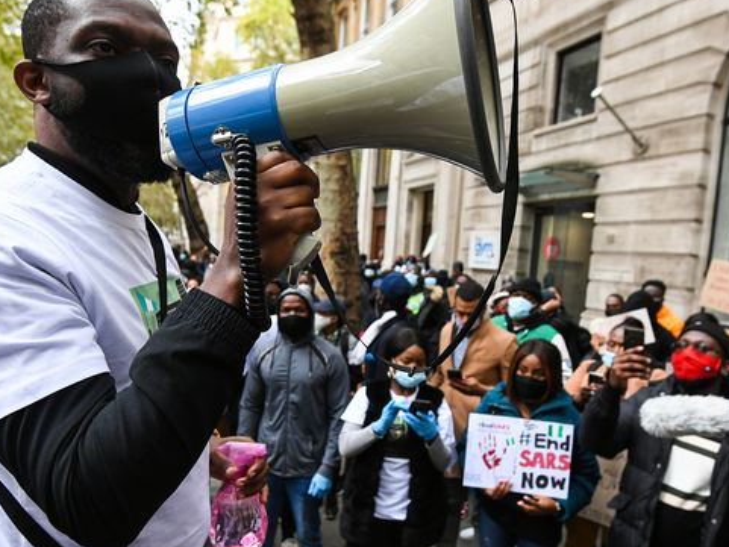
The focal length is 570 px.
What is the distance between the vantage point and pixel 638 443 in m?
2.81

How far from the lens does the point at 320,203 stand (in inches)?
296

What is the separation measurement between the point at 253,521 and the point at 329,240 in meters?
5.43

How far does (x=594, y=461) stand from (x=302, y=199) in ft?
9.26

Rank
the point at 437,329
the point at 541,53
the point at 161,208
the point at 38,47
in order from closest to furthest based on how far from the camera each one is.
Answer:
the point at 38,47, the point at 437,329, the point at 541,53, the point at 161,208

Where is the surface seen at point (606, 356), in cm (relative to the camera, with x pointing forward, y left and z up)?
(385, -168, -58)

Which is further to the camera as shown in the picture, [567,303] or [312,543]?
[567,303]

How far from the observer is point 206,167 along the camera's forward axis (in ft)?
3.21

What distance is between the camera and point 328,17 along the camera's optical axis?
6.65 metres

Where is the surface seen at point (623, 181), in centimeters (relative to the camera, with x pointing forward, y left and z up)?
(924, -429, 153)

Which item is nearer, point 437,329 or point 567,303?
point 437,329

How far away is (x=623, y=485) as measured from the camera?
2.84 metres

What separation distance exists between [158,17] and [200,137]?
41 cm

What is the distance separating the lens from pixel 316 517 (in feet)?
11.7

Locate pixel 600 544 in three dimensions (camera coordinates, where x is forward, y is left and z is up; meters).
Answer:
(4.19, -1.79, -2.05)

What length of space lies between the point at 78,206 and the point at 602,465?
10.9 feet

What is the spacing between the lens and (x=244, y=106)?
926 mm

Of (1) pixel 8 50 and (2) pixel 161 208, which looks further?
(2) pixel 161 208

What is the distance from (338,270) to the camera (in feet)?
24.0

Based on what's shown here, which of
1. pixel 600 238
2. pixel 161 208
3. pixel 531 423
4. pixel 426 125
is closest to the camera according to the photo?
pixel 426 125

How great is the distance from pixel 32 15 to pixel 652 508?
9.72 feet

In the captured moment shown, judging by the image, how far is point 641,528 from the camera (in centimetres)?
265

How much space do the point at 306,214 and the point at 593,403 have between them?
2.40 metres
